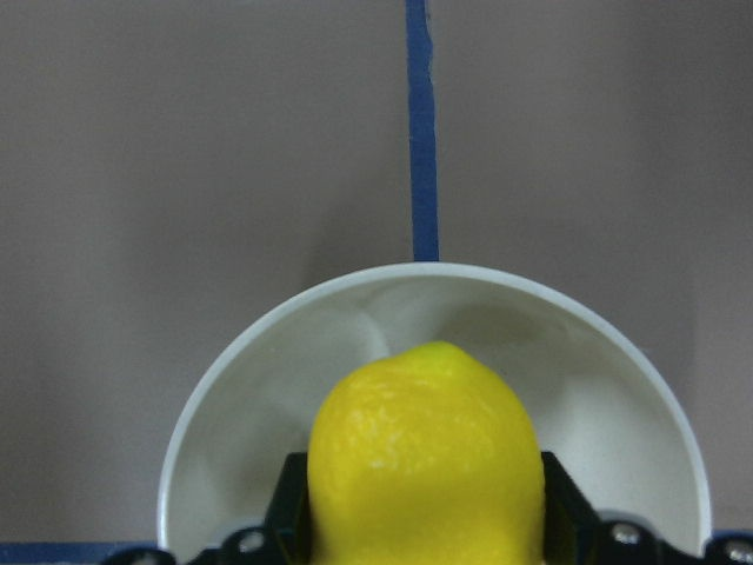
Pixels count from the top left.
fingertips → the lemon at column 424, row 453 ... 4 centimeters.
